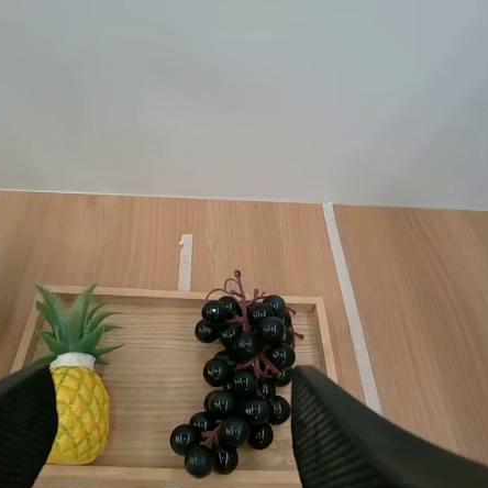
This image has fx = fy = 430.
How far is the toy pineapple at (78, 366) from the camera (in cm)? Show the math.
Actual size ≈ 12.0 cm
Endpoints: (76, 300), (83, 463)
Size in pixels = √((83 − 76)² + (463 − 300)²) = 163 px
Depth = focal length × actual size ÷ size in pixels = 430 × 12.0 ÷ 163 = 31.7 cm
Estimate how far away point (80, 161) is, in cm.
45.9
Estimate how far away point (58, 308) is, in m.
0.328
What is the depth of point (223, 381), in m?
0.312
